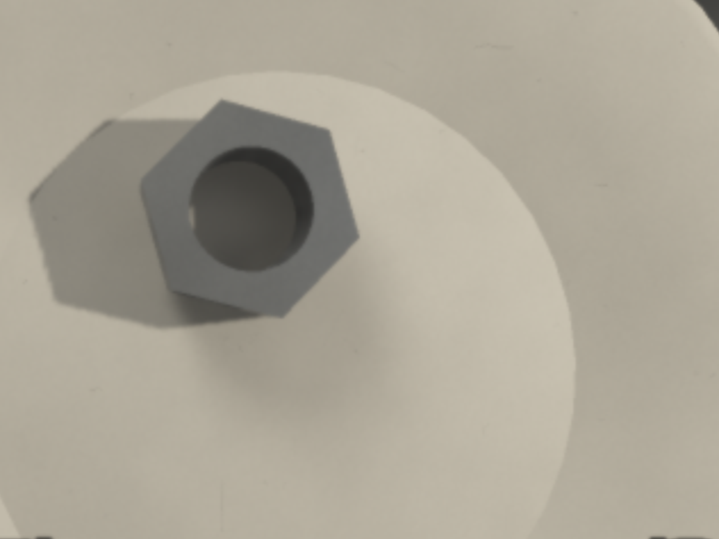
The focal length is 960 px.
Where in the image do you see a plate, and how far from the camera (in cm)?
(224,467), 17.0 cm

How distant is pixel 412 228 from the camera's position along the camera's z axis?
180mm

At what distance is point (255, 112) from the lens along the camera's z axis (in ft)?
0.51

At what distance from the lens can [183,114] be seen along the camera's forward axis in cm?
17.0

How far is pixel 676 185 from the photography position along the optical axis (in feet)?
0.60

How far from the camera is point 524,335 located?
18.4 cm

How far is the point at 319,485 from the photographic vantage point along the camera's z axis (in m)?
0.17

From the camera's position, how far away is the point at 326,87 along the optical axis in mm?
177

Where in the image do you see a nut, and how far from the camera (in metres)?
(301, 178), 0.160 metres
